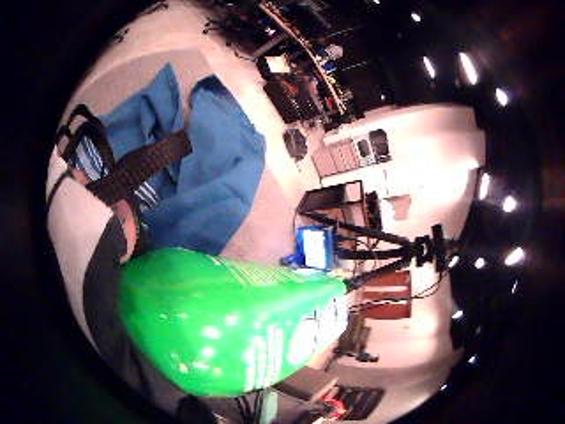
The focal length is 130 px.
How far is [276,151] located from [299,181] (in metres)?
0.439

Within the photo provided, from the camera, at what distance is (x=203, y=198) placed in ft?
0.438

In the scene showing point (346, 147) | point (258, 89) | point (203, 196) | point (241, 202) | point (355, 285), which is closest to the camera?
point (203, 196)

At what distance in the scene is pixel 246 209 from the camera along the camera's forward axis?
0.191 meters

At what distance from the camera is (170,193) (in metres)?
0.144

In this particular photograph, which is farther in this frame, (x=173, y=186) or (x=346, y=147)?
(x=346, y=147)

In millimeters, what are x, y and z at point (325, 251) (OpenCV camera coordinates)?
(110, 135, 358)

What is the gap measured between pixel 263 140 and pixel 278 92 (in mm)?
1387

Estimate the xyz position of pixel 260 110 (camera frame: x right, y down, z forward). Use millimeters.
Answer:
(-261, -932, 1138)

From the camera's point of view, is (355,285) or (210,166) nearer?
(210,166)

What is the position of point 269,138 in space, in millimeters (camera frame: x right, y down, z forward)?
(-168, -628, 1192)

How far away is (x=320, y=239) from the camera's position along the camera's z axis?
1.214 ft

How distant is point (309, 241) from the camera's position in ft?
1.287

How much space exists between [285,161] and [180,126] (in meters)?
1.256

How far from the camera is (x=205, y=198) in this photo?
0.444 ft

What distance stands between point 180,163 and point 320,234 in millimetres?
358

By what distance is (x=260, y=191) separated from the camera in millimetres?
315

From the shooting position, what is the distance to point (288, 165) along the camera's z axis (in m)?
1.392

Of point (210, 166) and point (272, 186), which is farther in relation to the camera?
point (272, 186)

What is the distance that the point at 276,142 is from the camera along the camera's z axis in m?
1.275

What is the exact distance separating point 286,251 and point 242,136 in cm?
30.8

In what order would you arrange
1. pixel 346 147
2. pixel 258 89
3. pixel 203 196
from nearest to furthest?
1. pixel 203 196
2. pixel 258 89
3. pixel 346 147

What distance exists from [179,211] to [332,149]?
1892mm
